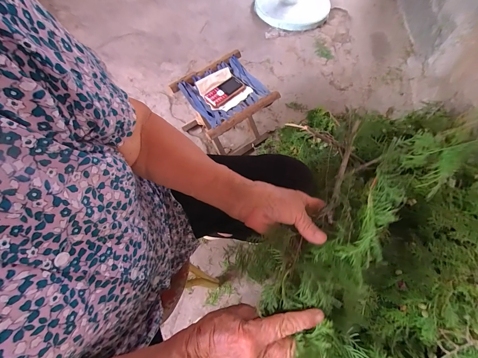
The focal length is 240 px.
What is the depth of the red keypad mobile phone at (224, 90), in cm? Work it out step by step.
Opposite edges: (208, 103), (241, 82)
Physical span parallel to the image plane ≈ 11.9 cm
Span in the image = sqrt((241 - 208)^2 + (103 - 82)^2) = 39 px
Distance = focal length * physical span / span in the image = 240 * 11.9 / 39 = 73.2 cm
